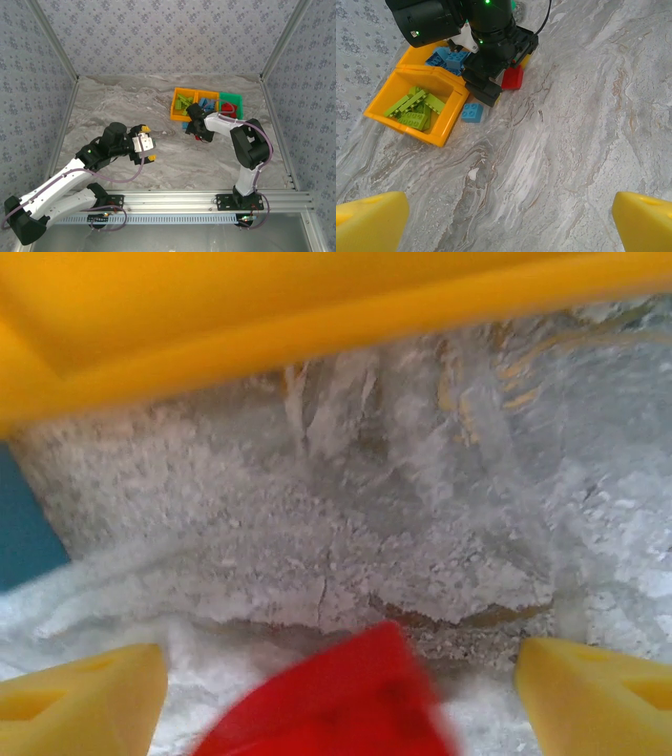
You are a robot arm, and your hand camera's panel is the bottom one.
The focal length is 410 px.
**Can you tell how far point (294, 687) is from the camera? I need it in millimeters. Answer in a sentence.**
The camera is separated from point (294, 687) by 91 mm.

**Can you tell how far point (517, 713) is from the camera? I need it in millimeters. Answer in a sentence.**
The camera is separated from point (517, 713) by 95 mm.

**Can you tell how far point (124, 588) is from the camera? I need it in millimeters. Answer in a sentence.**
The camera is separated from point (124, 588) by 95 mm.

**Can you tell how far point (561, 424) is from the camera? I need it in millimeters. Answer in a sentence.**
The camera is separated from point (561, 424) by 82 mm.

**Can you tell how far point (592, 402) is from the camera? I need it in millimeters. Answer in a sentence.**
The camera is separated from point (592, 402) by 81 mm.

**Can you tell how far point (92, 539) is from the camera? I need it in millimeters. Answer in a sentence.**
The camera is separated from point (92, 539) by 93 mm.

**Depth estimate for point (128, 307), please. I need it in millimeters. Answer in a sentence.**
The distance between the camera and point (128, 307) comes out to 43 mm.

